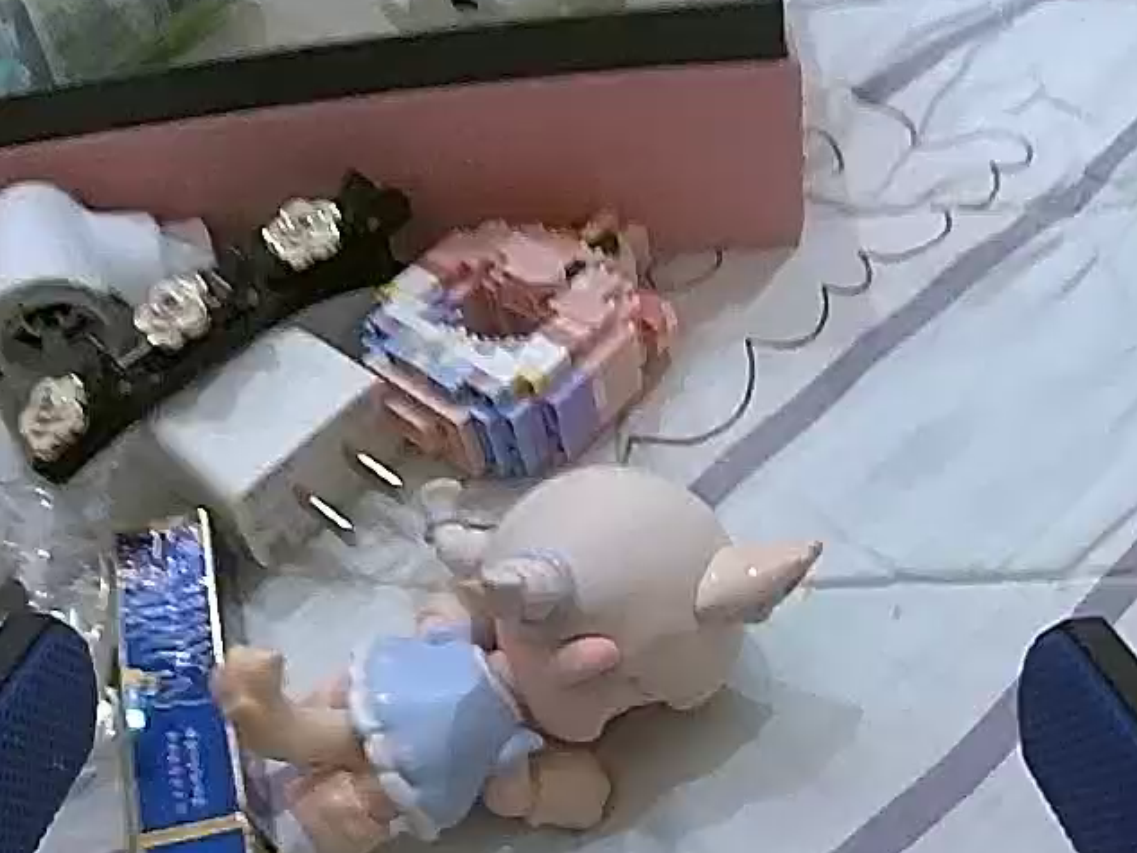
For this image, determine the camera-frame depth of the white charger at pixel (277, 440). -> The depth is 20 cm.
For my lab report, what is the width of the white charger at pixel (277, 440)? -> 4 cm, roughly.
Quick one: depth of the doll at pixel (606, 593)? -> 15 cm, roughly.
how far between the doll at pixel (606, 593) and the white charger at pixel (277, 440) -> My estimate is 7 cm.
